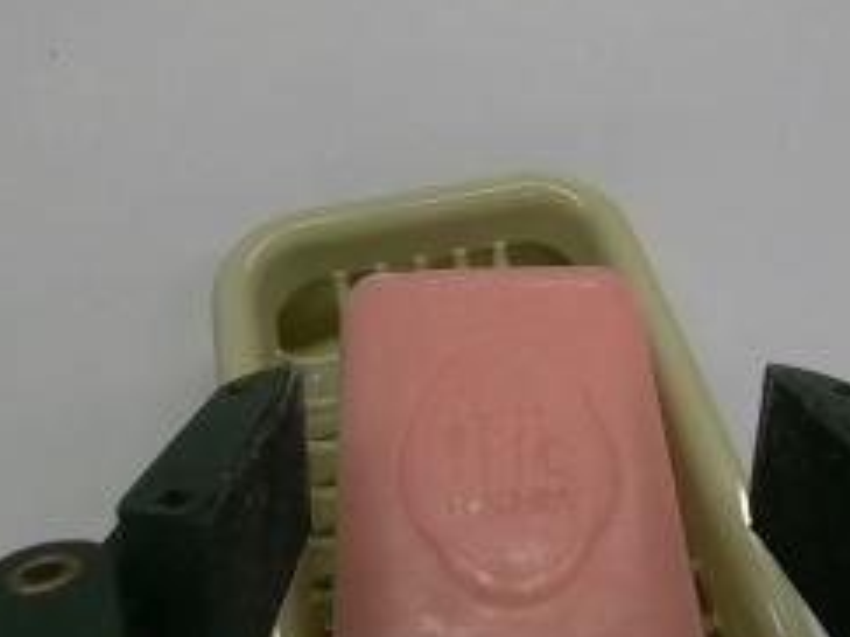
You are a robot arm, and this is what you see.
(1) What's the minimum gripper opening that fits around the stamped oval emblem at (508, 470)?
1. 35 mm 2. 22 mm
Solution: 1. 35 mm
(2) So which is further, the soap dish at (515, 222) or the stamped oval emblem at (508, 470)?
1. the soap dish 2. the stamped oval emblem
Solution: 1. the soap dish
